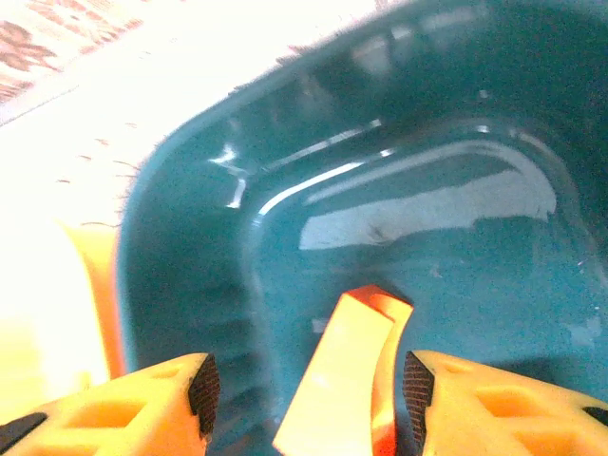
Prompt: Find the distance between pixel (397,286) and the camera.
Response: 14.9 cm.

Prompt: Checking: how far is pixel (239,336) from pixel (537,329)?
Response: 11.7 cm.

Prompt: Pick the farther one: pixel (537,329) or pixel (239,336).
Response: Pixel (239,336).

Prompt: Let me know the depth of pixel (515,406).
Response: 7.1 cm.

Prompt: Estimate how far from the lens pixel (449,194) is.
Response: 14.1 cm.

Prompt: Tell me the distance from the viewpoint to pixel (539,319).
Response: 12.6 cm.

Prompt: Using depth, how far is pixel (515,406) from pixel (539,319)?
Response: 6.8 cm.

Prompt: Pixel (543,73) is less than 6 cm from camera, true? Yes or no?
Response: No.

